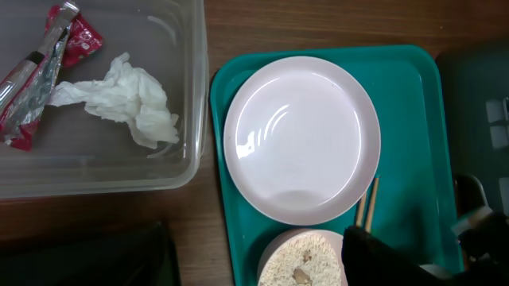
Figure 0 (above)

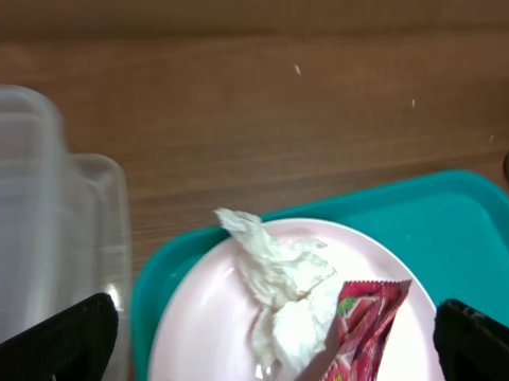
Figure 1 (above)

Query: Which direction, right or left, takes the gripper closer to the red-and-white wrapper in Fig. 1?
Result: right
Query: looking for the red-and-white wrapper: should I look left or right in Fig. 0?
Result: left
